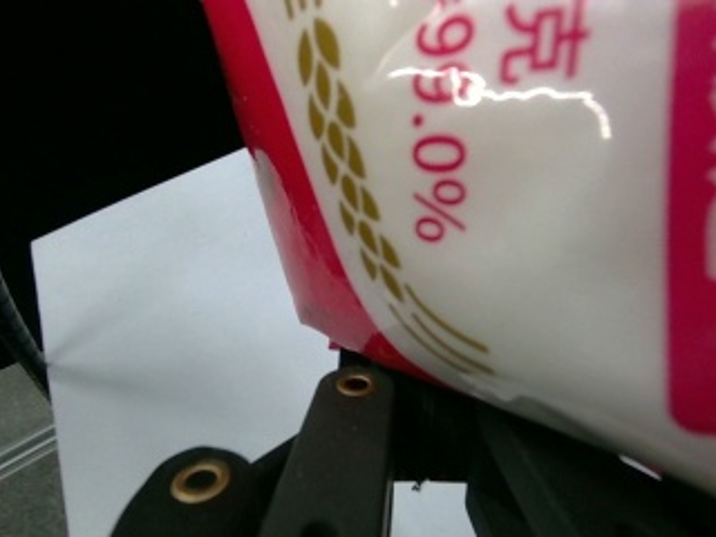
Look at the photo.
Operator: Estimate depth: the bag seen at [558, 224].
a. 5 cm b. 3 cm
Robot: a
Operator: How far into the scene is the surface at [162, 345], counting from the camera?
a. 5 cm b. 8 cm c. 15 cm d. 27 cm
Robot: d
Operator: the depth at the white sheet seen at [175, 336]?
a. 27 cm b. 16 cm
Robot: a
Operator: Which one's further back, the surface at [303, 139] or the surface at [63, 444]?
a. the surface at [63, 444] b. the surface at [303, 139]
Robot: a
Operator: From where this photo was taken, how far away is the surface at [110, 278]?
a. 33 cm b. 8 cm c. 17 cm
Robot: a
